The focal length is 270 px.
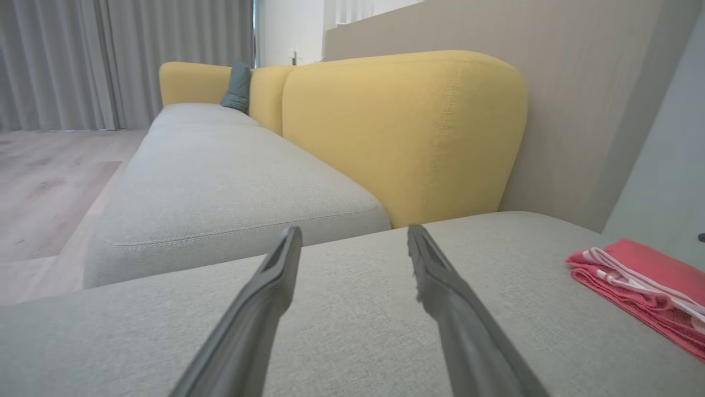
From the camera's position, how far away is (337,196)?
1.943ft

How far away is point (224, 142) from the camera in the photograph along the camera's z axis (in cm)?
91.2

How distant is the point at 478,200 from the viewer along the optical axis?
661 mm

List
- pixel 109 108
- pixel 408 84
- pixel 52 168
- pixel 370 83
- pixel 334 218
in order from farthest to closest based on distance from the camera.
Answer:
pixel 109 108
pixel 52 168
pixel 370 83
pixel 408 84
pixel 334 218

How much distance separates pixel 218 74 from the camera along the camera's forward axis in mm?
2220

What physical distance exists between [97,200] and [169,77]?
1.441 meters

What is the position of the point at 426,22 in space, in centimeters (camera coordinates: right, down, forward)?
(25.8, -65.5, 91.8)

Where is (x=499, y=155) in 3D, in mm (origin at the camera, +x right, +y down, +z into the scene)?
(351, -131, 635)

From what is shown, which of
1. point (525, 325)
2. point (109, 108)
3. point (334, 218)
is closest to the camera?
point (525, 325)

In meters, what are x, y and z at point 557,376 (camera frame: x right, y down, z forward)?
(0.155, 0.125, 0.196)

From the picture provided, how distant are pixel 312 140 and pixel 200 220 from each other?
2.354ft

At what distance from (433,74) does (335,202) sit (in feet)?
1.100

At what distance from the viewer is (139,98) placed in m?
2.786

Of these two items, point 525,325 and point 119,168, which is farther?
point 119,168

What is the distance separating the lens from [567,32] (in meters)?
0.582

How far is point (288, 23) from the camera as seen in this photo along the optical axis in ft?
6.904

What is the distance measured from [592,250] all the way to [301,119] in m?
1.111

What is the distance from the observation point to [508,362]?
54 millimetres

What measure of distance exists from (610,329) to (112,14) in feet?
12.883

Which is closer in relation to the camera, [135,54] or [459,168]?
[459,168]

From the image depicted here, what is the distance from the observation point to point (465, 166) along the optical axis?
0.591 meters

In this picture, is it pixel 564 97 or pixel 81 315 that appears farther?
pixel 564 97
